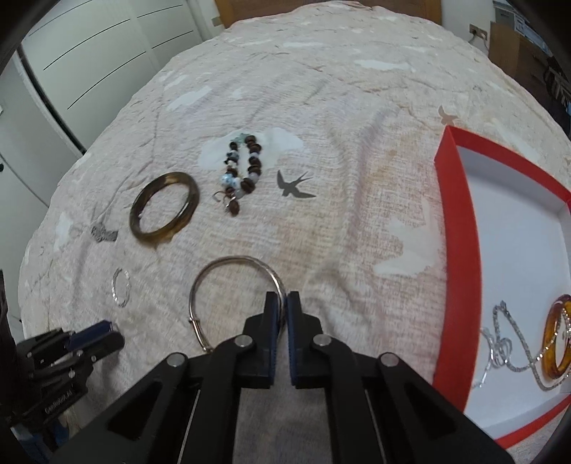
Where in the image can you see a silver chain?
(500,350)

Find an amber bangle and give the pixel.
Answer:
(553, 350)

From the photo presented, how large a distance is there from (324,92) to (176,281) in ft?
0.870

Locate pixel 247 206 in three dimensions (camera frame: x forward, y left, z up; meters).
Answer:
(0.159, 0.026, 0.025)

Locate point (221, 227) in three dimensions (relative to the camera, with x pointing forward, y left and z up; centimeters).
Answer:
(15.6, 4.5, 1.0)

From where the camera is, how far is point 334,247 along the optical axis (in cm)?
13.0

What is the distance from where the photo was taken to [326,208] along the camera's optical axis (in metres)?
0.143

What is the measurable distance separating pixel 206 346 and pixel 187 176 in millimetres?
147

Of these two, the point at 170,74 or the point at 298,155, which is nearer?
the point at 298,155

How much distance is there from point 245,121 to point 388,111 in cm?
15.8

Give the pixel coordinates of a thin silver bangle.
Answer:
[221, 266]

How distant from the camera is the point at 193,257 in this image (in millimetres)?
149

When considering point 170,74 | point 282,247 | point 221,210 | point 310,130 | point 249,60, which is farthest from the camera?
point 170,74

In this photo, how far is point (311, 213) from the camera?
0.144 metres

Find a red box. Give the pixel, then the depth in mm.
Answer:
(457,250), 93 mm

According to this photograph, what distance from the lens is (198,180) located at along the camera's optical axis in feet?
0.614

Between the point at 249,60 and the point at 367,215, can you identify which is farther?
the point at 249,60

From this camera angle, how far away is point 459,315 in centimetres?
7.6

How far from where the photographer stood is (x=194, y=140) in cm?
22.5

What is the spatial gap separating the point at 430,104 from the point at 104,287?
42.6cm

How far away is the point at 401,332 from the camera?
0.321 ft
